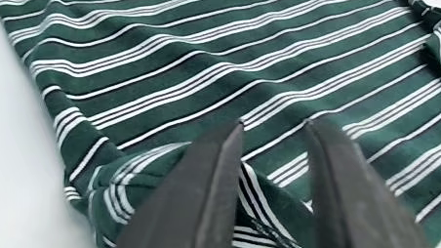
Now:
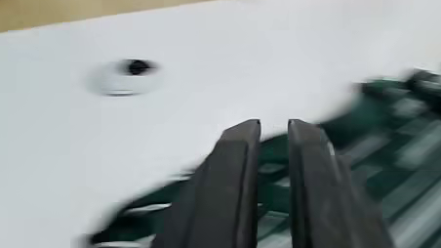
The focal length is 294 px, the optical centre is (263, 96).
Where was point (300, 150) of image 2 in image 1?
on the gripper
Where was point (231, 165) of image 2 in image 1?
on the gripper
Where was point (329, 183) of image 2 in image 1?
on the gripper
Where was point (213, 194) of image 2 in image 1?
on the gripper
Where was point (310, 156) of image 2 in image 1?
on the gripper
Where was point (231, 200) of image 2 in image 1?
on the gripper
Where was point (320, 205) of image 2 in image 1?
on the gripper
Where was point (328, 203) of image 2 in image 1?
on the gripper
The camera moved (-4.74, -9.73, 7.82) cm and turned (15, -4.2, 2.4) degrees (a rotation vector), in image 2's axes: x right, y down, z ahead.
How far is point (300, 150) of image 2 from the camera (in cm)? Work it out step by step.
Same point in image 1: it moves with the camera, so can't triangulate
Depth ≈ 7.3 cm
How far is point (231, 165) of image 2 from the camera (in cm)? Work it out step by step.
Same point in image 1: it moves with the camera, so can't triangulate
Depth ≈ 7.0 cm
